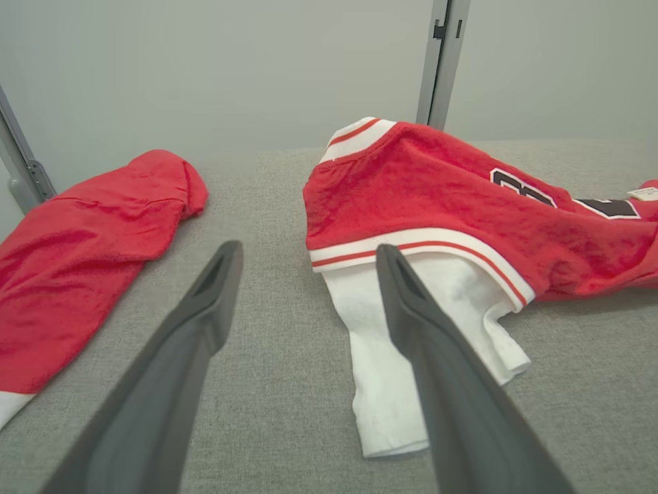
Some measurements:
Going straight from the spot at column 484, row 244 to the jersey at pixel column 463, row 206 covers 28 millimetres.
From the lens, the jersey at pixel column 463, row 206 is about 220 millimetres away.
Of the spot at column 120, row 69 and the spot at column 139, row 332, the shallower in depth is the spot at column 139, row 332.
